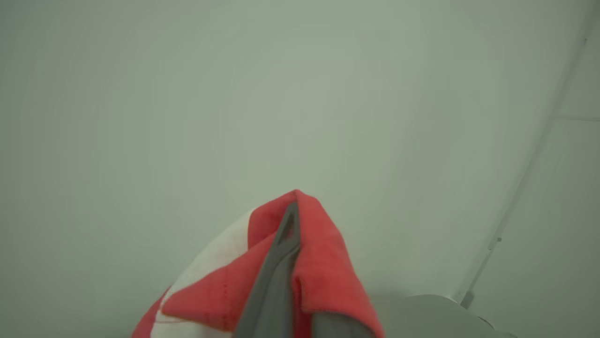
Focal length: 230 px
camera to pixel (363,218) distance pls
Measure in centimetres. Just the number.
57.9
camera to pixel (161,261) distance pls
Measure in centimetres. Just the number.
48.6
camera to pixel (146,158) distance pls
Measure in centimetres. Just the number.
40.9
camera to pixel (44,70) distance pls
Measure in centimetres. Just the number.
31.6
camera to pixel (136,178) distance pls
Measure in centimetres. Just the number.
41.4
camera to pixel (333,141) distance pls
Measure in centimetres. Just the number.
49.6
